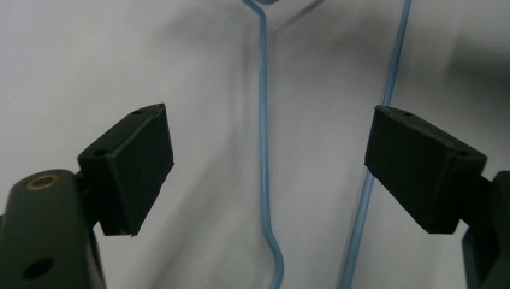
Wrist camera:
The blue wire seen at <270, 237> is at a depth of 0.13 meters.
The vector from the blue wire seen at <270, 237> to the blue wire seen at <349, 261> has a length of 0.04 meters.
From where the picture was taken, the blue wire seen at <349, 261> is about 0.13 meters away.
